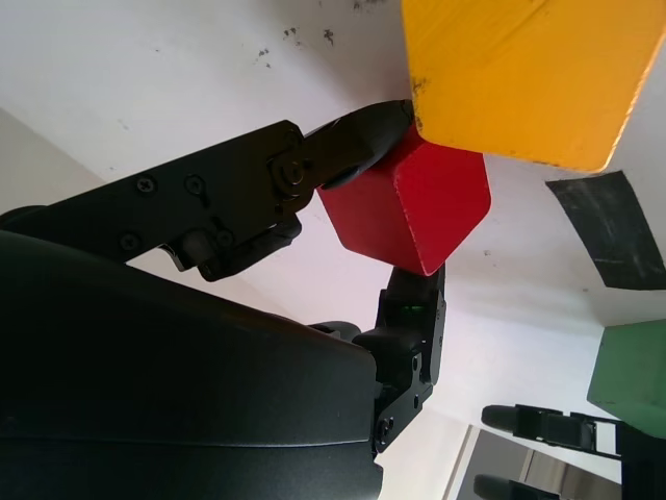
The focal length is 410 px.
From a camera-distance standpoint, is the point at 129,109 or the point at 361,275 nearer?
the point at 129,109

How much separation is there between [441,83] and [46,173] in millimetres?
624

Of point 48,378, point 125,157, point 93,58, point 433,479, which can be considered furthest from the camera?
point 433,479

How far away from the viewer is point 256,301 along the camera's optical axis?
2.328 feet

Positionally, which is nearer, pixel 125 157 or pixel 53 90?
pixel 53 90

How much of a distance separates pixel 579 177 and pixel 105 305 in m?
0.17

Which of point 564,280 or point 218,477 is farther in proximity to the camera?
point 564,280

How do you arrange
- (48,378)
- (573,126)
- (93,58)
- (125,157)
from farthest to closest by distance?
(125,157) > (93,58) > (573,126) > (48,378)

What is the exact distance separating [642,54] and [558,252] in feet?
0.53

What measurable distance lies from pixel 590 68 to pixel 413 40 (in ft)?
0.12

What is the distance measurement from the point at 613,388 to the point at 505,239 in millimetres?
108

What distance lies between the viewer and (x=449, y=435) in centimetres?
96.3

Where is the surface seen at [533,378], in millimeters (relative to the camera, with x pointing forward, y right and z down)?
(406, 192, 128)

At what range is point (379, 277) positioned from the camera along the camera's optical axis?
0.37 meters

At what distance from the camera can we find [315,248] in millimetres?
388

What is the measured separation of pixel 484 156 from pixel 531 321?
0.17m

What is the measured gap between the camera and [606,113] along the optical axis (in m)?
0.08

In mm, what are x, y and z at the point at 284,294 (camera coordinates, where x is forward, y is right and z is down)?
(626, -87, 66)

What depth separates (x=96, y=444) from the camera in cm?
4.9

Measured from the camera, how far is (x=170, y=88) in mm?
263

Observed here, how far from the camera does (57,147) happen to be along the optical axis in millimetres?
543

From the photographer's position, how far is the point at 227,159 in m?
0.09

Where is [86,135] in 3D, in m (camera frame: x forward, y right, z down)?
(0.438, -0.276, -0.124)
